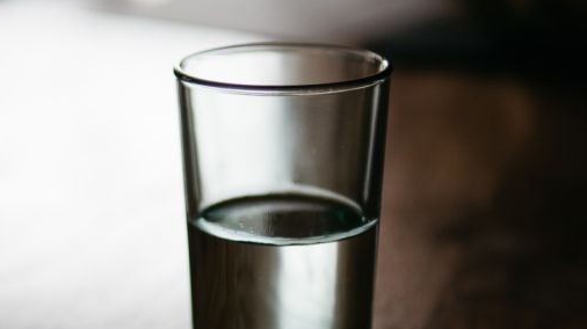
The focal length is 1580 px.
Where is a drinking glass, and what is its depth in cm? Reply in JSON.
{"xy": [282, 227], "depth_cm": 53.9}
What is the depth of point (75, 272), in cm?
71.1
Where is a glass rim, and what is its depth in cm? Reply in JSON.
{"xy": [287, 87], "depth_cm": 51.7}
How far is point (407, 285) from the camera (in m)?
0.678
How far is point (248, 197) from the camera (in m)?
0.551
